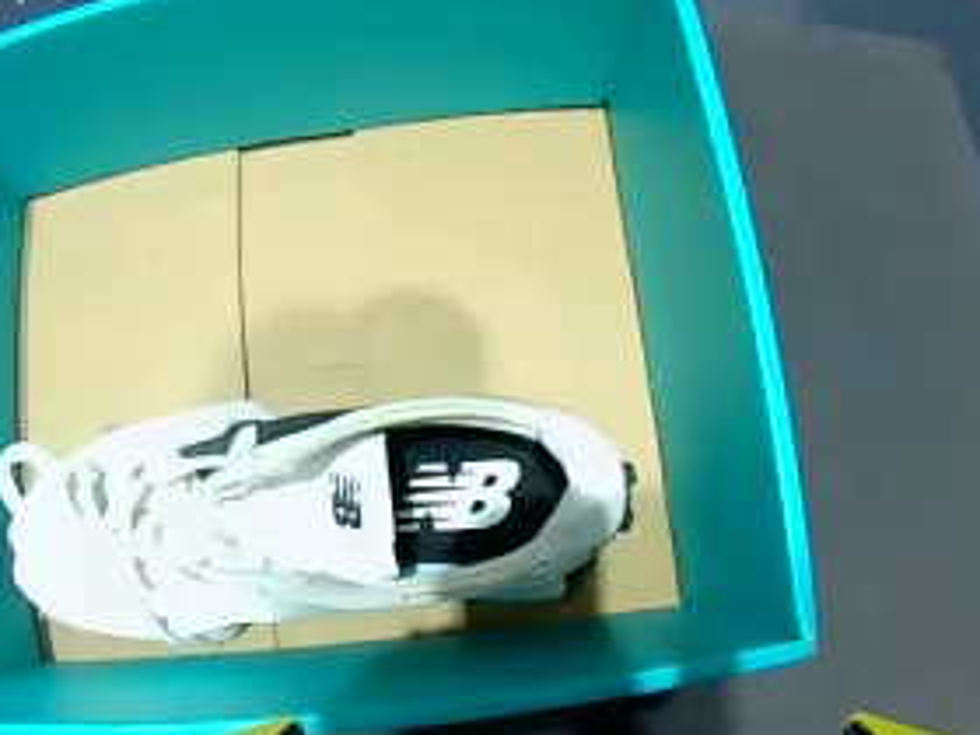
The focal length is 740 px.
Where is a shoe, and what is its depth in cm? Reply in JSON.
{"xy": [215, 519], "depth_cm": 26.5}
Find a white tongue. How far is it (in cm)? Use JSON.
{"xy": [330, 519], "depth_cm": 26.2}
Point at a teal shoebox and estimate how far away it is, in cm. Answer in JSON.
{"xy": [299, 47], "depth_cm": 29.1}
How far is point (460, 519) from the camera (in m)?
0.316
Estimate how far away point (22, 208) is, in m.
0.334
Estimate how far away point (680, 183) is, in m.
0.300
